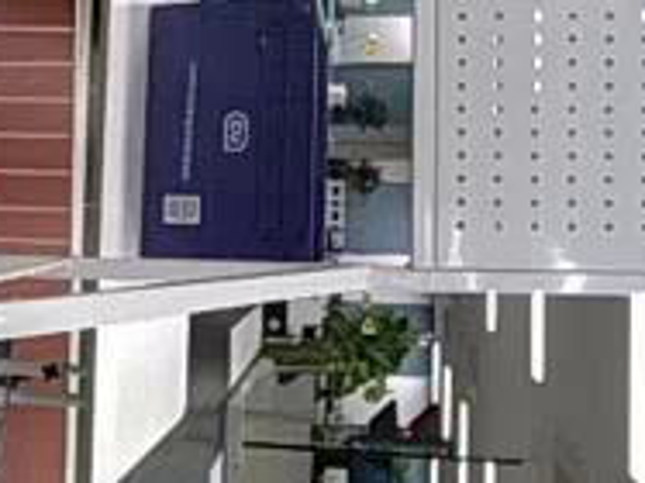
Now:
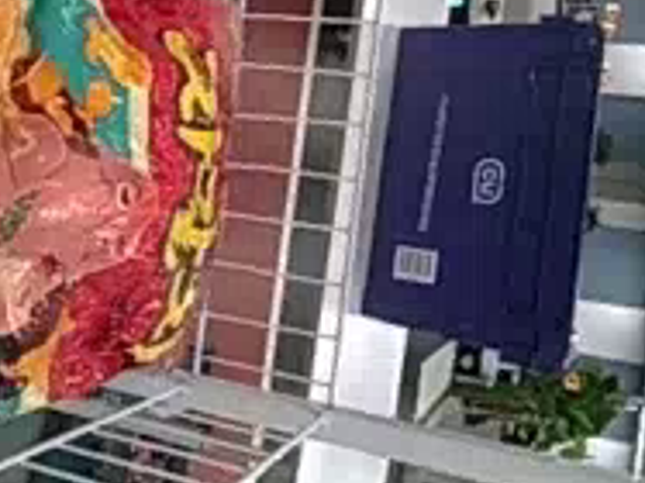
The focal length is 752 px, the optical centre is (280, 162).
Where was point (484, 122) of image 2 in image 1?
[227, 82]
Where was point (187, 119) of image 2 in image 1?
out of view
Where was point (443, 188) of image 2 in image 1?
[199, 141]
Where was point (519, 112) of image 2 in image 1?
[254, 71]
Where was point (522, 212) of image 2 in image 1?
[266, 154]
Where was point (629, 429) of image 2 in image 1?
[425, 364]
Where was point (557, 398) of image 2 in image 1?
[356, 343]
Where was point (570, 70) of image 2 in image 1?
[294, 32]
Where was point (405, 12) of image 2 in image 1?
out of view
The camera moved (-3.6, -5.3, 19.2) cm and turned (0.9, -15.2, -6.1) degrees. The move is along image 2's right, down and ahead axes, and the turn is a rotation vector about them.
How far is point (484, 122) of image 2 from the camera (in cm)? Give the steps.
Same point in image 1: (227, 82)
Lens distortion: small
With the camera's turn undone = (227, 82) rotated by (-0.9, 15.2, 6.1) degrees = (436, 98)
Disparity in x = 436 − 484 = -48 px
Pixels from centre = 436 − 280 = 156 px
Depth = (focal length × move right − pixels from centre × move ahead) ÷ disparity = (752 × (-3.6) − 156 × 19.2) ÷ (-48) = (-2707.2 − 2995.2) ÷ (-48) = -5702.4 ÷ (-48) = 118.8 cm
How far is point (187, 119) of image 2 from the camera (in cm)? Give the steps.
Same point in image 1: out of view, so can't triangulate
Estimated depth ≈ 28.3 cm
